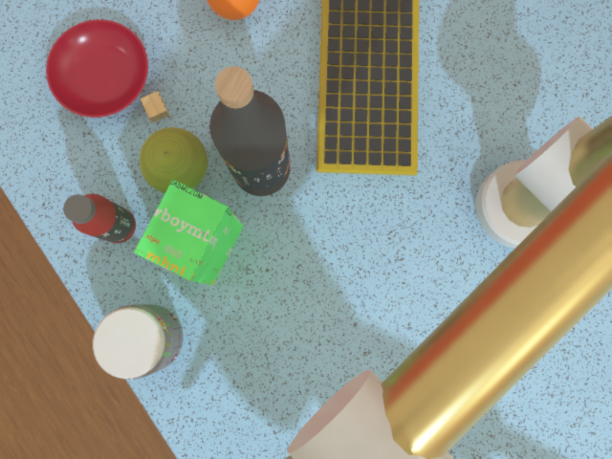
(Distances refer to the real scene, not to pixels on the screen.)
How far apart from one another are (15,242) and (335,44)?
1289 mm

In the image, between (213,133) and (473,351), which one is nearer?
(473,351)

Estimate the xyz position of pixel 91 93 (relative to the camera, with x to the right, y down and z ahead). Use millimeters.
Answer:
(-284, -180, 797)

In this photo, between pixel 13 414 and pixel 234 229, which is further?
pixel 13 414

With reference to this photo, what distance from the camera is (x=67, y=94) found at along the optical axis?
787 millimetres

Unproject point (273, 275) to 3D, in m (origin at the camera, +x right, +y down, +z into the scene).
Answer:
(-0.042, 0.059, 0.771)

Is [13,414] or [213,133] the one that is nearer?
[213,133]

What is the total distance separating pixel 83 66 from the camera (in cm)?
80.2

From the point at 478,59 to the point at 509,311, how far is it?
0.510 m

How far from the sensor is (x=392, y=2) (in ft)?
2.621

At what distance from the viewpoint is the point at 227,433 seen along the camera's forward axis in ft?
2.448

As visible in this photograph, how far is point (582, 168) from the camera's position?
0.551 meters

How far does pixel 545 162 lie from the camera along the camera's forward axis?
57.4 centimetres

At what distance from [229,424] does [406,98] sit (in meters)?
0.471

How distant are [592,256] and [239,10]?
1.820ft

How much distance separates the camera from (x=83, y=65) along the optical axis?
0.802 metres

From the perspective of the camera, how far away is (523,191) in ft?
2.199

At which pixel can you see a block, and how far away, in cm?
(155, 106), 77.8 cm

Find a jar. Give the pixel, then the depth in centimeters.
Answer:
(137,340), 66.0 centimeters
